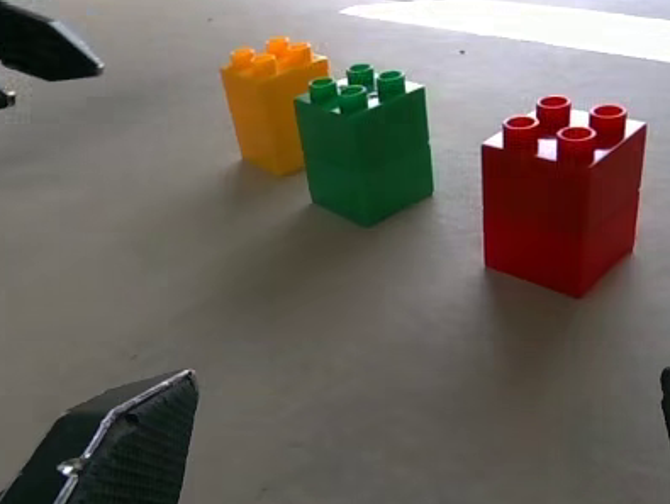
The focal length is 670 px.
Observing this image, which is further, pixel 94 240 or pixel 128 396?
pixel 94 240

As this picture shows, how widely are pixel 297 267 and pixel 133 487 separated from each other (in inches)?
5.98

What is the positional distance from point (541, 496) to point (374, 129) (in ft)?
0.428

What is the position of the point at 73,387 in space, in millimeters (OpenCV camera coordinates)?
(-73, 38, 191)

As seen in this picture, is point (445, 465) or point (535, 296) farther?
point (535, 296)

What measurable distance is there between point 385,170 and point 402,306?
0.188ft

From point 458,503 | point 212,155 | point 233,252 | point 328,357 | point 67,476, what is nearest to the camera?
point 67,476

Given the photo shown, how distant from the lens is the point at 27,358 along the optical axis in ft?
0.679

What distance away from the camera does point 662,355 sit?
163mm

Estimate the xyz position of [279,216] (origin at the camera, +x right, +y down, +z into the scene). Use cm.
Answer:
(-2.1, -1.3, 26.0)

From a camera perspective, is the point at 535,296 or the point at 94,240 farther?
the point at 94,240

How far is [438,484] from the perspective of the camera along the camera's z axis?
14.6 centimetres

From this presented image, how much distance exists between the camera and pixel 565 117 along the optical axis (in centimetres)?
18.8

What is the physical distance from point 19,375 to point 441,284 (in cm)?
12.8

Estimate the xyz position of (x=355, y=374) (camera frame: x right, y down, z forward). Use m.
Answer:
(0.005, 0.032, 0.177)

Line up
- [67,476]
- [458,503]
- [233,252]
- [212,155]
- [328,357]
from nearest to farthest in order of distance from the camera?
[67,476] → [458,503] → [328,357] → [233,252] → [212,155]

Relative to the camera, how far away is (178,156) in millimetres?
317

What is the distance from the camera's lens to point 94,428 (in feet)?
0.241

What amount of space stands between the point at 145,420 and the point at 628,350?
131mm

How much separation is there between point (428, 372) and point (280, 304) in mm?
56

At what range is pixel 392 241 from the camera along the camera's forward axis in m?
0.231

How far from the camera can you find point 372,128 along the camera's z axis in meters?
0.224

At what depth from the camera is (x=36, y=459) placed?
2.74 inches
